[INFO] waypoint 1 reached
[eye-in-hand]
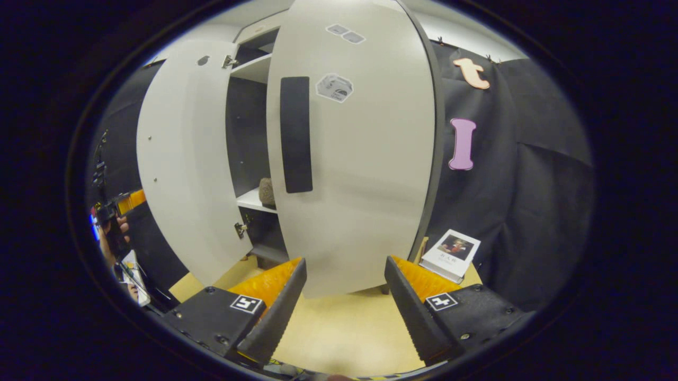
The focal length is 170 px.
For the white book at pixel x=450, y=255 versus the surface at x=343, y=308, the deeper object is the white book at pixel x=450, y=255.
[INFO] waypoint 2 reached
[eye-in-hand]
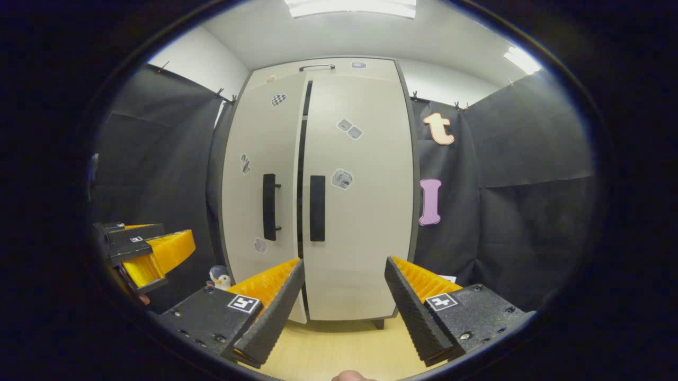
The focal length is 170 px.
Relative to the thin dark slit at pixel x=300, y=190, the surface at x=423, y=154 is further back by 64.0 cm.
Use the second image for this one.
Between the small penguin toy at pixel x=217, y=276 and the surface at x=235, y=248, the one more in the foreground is the surface at x=235, y=248.
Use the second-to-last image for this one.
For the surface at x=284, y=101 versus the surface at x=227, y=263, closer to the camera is the surface at x=284, y=101.
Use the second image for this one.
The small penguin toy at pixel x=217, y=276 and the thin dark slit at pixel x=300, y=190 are 52.2 cm apart.
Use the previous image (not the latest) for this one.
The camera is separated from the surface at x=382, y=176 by 25.8 cm.
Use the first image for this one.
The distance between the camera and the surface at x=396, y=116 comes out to 22.6 cm.
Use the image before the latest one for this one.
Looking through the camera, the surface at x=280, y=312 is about 7.2 cm away.
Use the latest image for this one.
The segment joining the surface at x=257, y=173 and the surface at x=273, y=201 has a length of 9.0 cm.
